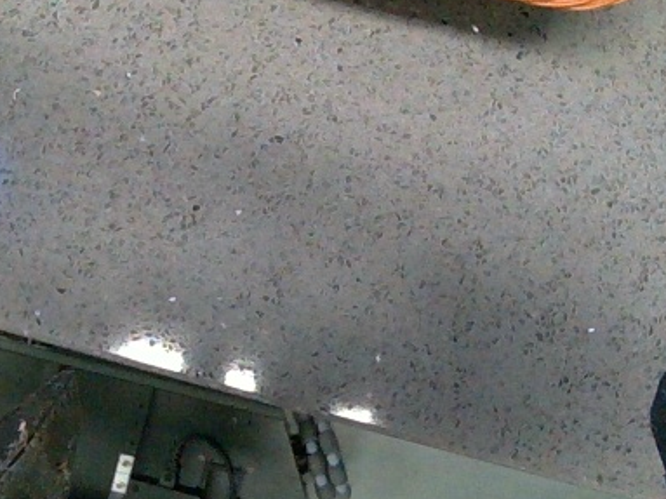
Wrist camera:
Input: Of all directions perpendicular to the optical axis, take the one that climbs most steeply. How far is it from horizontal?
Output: Around 8°.
